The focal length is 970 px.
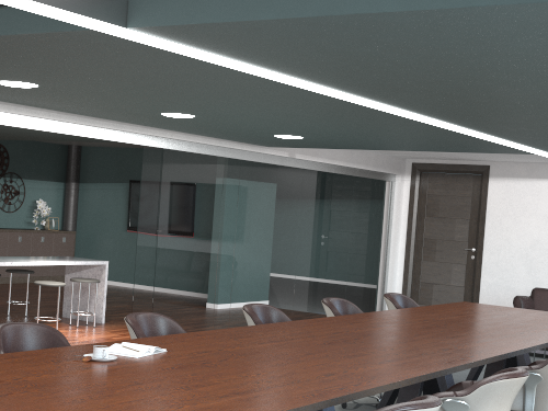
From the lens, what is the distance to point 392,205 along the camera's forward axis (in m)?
12.9

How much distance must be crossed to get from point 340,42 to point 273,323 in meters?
2.64

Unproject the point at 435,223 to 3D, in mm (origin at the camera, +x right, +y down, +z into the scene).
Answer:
(2086, 232, 12790)

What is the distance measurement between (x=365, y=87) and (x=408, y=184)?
8.22m

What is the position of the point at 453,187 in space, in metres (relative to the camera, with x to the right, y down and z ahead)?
(2.29, -0.22, 12.68)

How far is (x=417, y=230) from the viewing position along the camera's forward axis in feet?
42.4

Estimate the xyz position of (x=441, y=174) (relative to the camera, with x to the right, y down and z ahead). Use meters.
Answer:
(2.15, -0.39, 12.78)

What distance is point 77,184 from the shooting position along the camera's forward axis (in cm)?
1582

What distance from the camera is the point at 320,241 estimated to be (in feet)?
37.1

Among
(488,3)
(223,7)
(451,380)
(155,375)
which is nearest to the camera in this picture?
(488,3)

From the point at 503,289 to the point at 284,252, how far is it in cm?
321

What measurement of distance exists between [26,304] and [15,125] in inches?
162

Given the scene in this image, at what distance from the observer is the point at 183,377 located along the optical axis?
12.6ft

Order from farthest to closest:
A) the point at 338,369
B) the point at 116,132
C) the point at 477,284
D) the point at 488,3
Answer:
the point at 477,284 > the point at 116,132 > the point at 338,369 > the point at 488,3

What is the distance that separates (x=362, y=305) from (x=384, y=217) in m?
1.21

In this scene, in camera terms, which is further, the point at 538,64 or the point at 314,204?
the point at 314,204

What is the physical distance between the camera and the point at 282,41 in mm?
3683

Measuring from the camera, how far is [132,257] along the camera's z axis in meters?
15.3

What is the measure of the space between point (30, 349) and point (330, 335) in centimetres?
176

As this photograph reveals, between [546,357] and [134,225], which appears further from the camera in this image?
[134,225]

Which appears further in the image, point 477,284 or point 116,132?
point 477,284

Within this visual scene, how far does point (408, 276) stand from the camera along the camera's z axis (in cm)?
1289

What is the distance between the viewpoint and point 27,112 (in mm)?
7117
